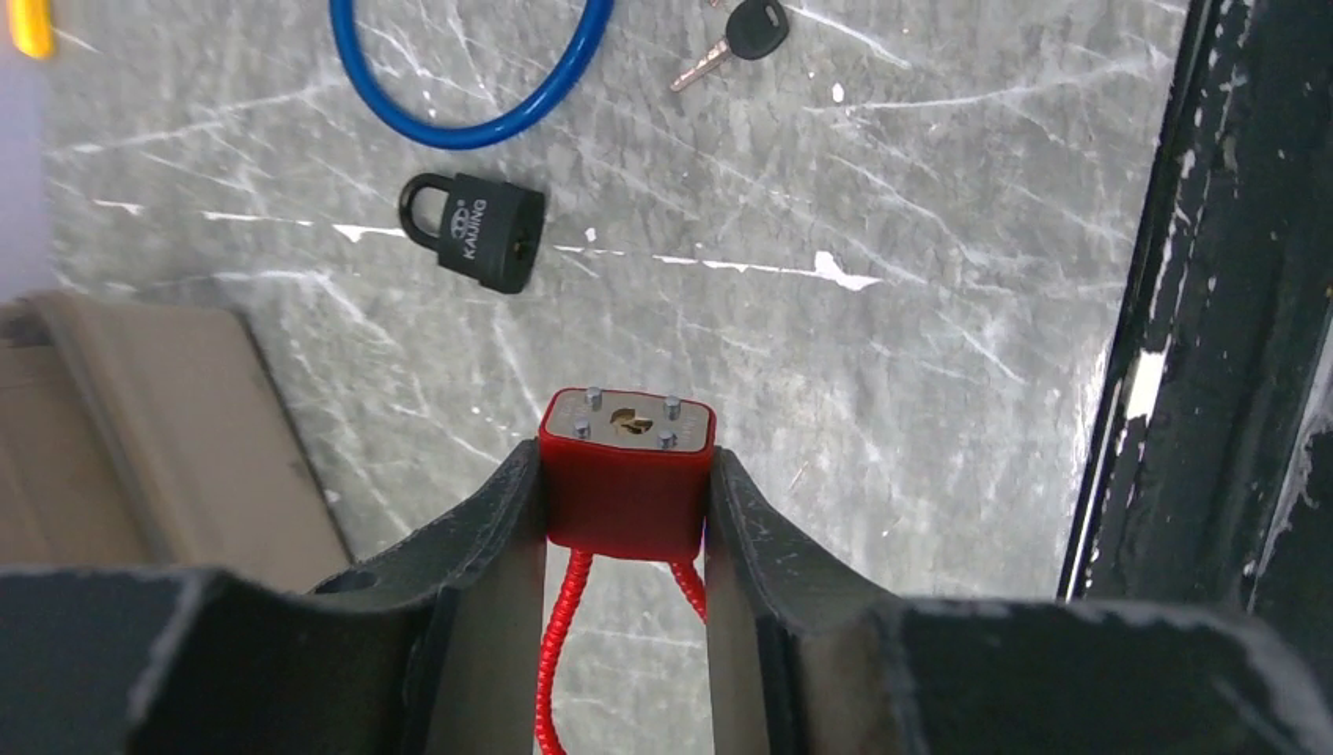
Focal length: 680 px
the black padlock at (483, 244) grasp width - 50 millimetres
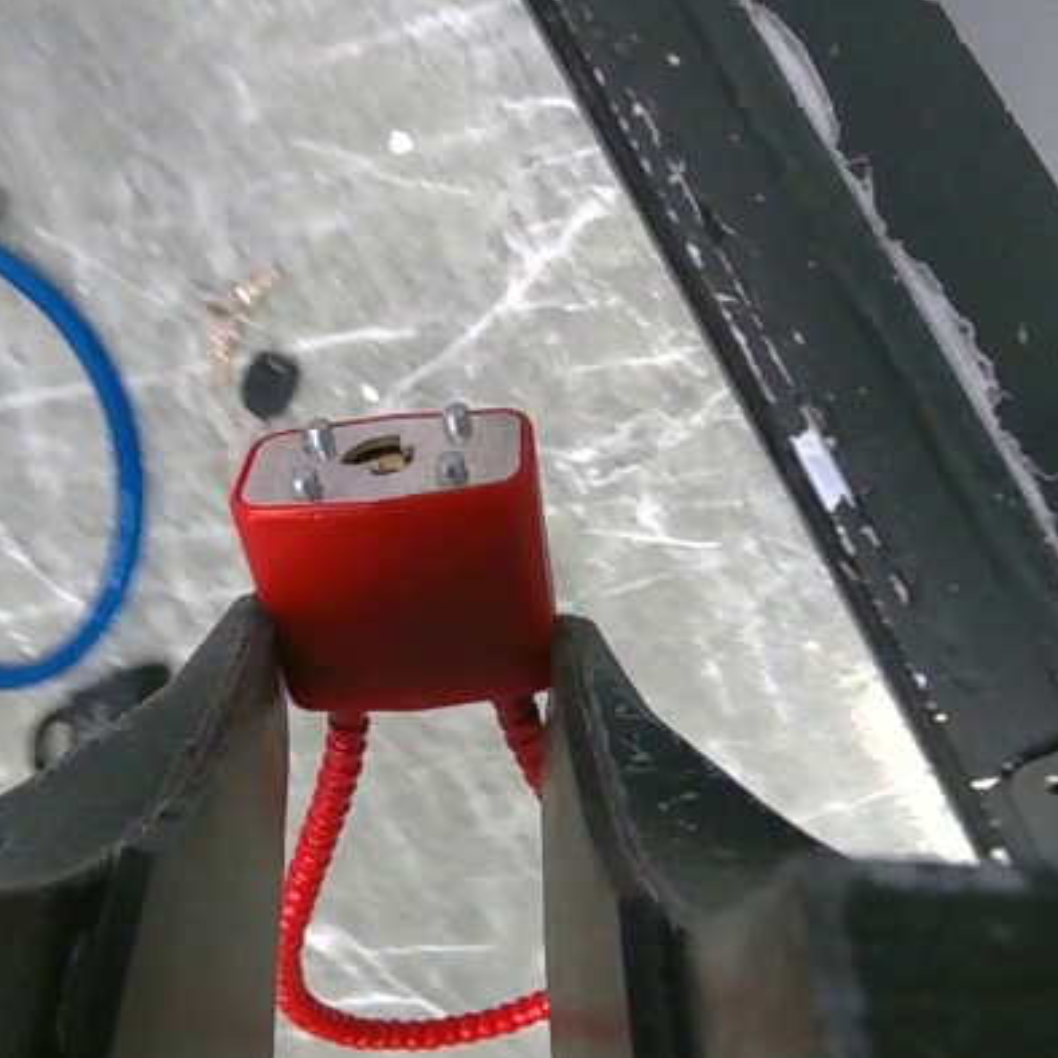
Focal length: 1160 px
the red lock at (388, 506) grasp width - 32 millimetres
